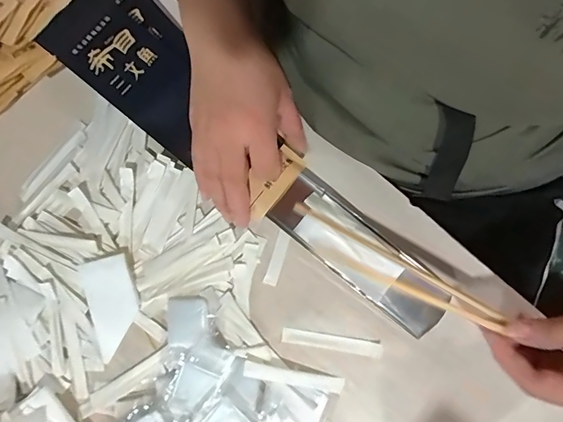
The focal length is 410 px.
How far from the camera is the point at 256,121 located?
324 mm

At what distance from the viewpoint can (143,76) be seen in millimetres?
381

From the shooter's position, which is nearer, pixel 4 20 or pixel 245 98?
pixel 245 98

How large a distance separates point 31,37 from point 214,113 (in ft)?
0.74

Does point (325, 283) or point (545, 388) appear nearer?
point (545, 388)

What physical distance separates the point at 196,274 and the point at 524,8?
31.6 centimetres

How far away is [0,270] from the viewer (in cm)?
40.1

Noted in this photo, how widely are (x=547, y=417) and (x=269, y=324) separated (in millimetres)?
250

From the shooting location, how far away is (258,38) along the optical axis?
32.4cm

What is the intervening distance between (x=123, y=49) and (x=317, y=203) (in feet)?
0.75

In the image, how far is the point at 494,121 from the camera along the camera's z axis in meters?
0.29

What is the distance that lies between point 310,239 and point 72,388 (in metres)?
0.27

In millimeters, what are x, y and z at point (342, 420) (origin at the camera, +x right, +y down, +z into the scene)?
(55, 187, 366)

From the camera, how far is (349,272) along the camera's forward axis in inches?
14.39

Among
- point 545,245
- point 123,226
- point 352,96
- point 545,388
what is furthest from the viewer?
point 545,245

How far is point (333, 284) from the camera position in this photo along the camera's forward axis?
0.39 meters

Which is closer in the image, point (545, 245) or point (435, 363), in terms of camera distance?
point (435, 363)

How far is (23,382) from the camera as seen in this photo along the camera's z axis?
380 mm

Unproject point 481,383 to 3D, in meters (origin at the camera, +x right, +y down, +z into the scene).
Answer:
(0.176, 0.151, 0.360)

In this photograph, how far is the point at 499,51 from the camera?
22.1 cm

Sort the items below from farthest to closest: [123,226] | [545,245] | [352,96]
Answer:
[545,245], [123,226], [352,96]

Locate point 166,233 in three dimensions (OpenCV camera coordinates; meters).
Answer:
(-0.112, 0.022, 0.398)

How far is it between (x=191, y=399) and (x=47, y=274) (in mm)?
179
